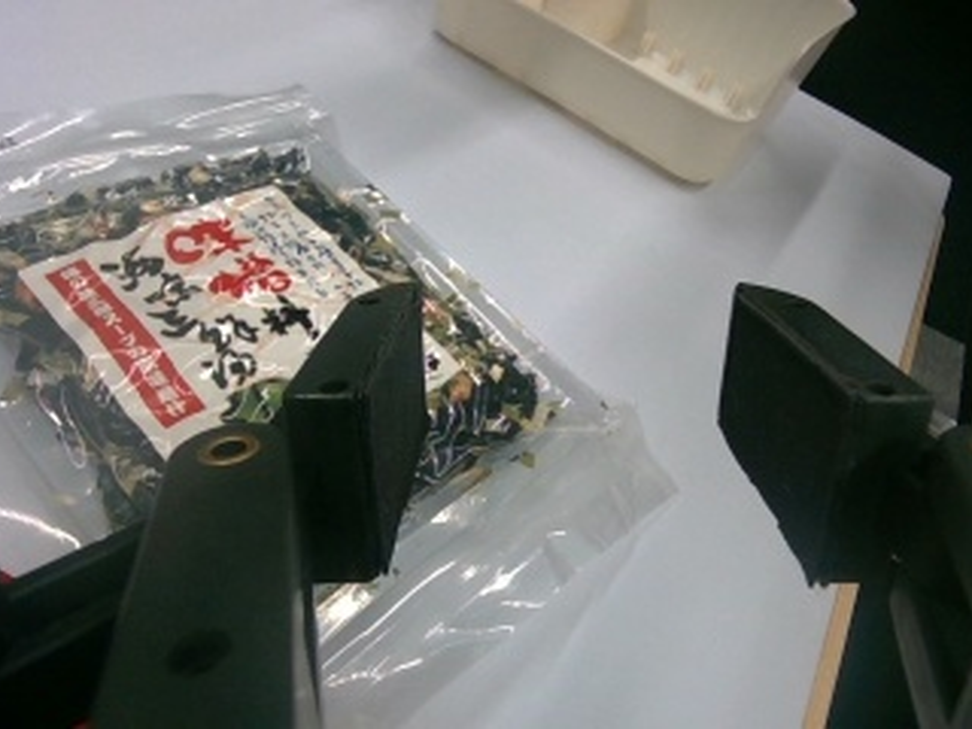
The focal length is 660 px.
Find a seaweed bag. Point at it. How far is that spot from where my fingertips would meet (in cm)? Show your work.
Where the fingertips would meet: pixel (563, 336), depth ≈ 10.8 cm
Seaweed bag: pixel (186, 205), depth ≈ 25.7 cm
Ahead = object depth - fingertip depth = 25.7 - 10.8 = 14.9 cm
Right of the fingertips ≈ -14.1 cm
Down from the fingertips ≈ -5.8 cm
Straight-line distance = sqrt(ahead^2 + right^2 + down^2) = sqrt(14.9^2 + (-14.1)^2 + (-5.8)^2) = 21.3 cm
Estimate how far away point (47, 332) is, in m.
0.20
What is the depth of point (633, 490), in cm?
24.6
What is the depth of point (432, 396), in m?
0.24
